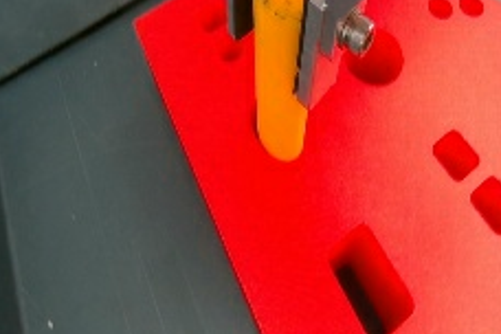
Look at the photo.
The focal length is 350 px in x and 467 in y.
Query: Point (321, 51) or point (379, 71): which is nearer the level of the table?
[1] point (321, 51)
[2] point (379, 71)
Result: [2] point (379, 71)
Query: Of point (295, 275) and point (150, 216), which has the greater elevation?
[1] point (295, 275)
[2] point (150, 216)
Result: [1] point (295, 275)
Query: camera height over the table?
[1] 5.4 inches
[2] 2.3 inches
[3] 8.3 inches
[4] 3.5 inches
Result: [3] 8.3 inches
